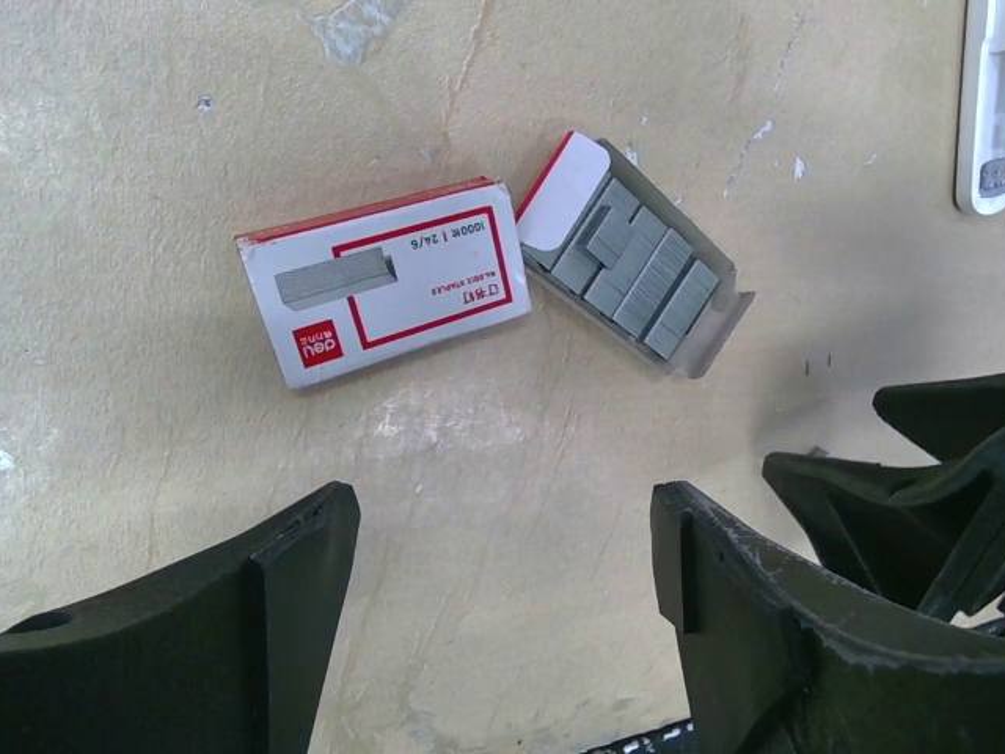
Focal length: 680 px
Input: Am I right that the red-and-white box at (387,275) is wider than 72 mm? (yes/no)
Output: no
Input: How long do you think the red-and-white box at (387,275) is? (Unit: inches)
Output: 2.7
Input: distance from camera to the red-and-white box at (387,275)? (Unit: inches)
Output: 6.7
